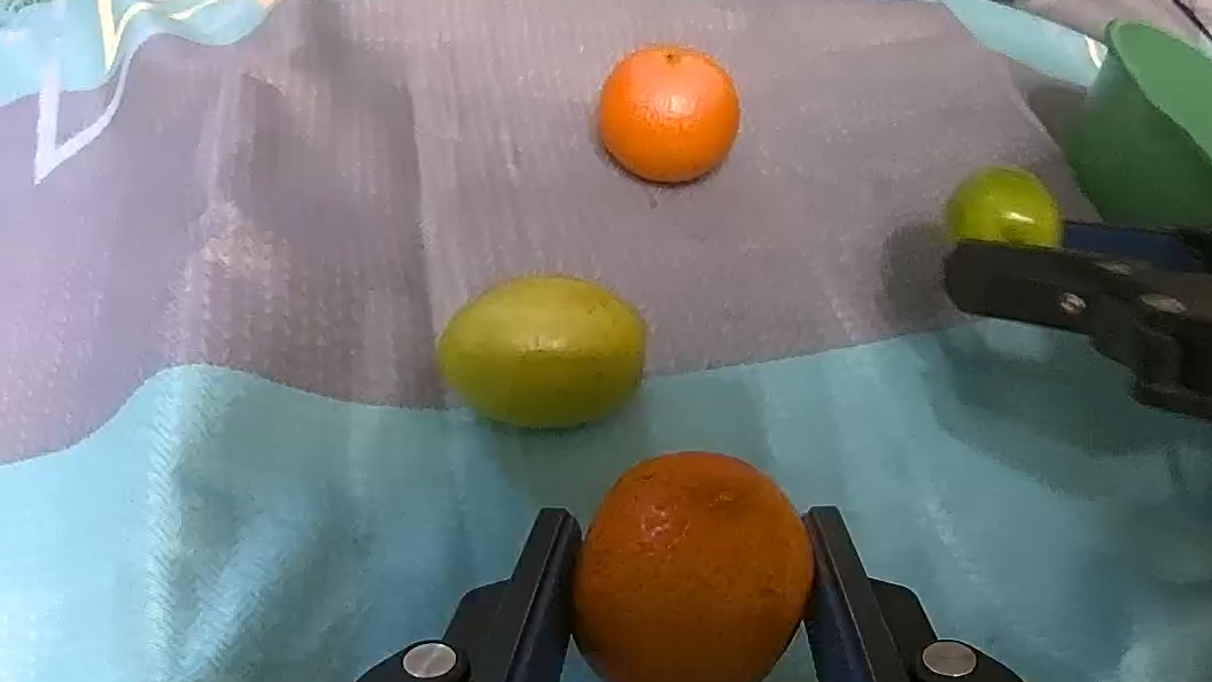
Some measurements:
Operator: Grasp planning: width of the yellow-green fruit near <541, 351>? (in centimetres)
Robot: 4.5 centimeters
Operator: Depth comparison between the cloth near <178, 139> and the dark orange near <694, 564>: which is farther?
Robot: the cloth
